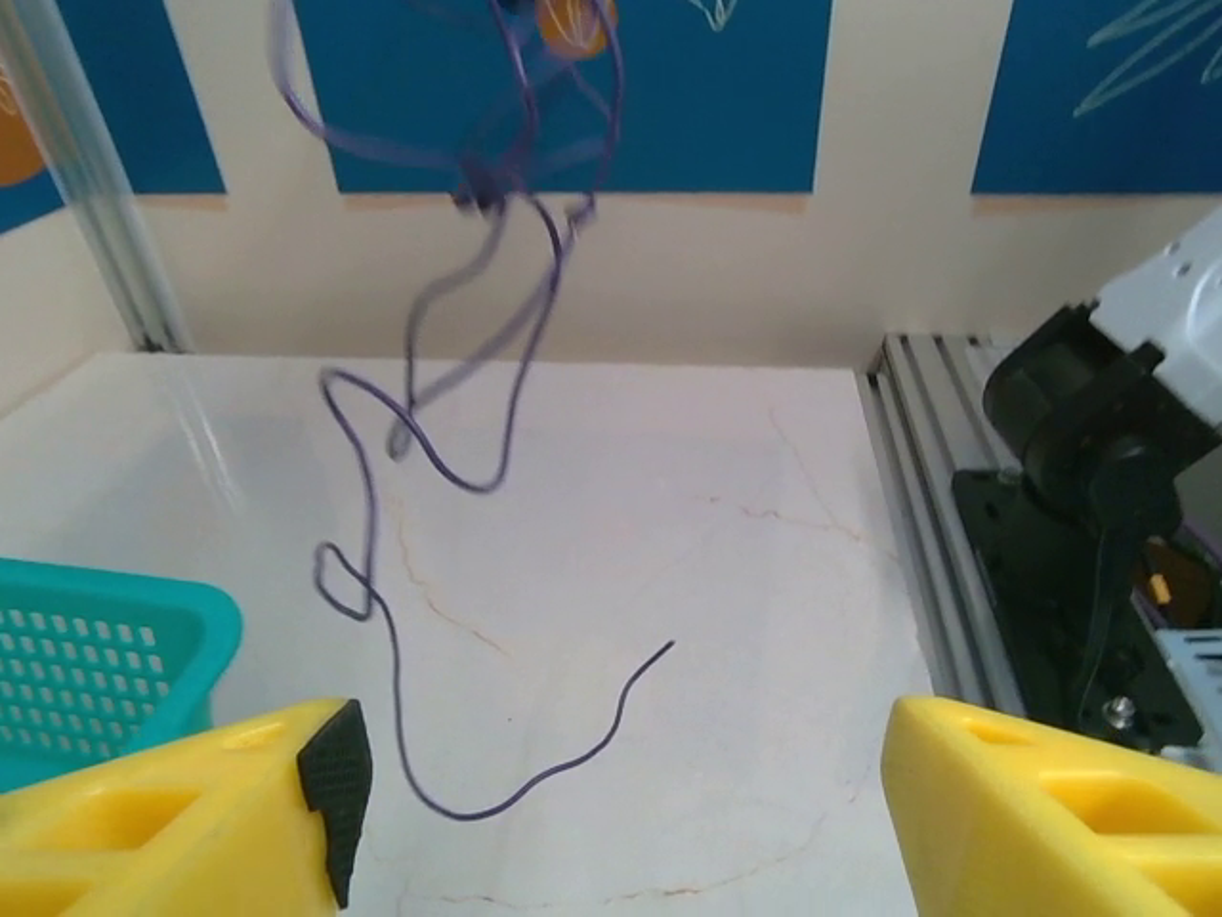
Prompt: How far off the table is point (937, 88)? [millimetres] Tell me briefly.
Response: Relative to the table, the height of point (937, 88) is 204 millimetres.

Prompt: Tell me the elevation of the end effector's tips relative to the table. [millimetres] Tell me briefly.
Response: To bring its tips level with the table, the hand must descend 229 millimetres.

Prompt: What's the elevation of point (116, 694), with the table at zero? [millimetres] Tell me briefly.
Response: Relative to the table, the height of point (116, 694) is 54 millimetres.

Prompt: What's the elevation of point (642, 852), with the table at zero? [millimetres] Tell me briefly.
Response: Measured up from the table, point (642, 852) is at 0 millimetres.

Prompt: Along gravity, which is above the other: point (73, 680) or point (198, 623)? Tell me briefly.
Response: Of point (73, 680) and point (198, 623), point (198, 623) is higher.

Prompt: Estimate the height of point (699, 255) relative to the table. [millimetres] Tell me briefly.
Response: Relative to the table, the height of point (699, 255) is 71 millimetres.

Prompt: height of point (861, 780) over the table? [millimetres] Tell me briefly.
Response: Measured up from the table, point (861, 780) is at 0 millimetres.

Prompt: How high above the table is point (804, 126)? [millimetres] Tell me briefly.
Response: Measured up from the table, point (804, 126) is at 177 millimetres.

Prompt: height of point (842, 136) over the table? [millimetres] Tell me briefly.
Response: Measured up from the table, point (842, 136) is at 170 millimetres.

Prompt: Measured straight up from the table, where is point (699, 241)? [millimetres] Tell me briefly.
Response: Point (699, 241) is 84 millimetres above the table.

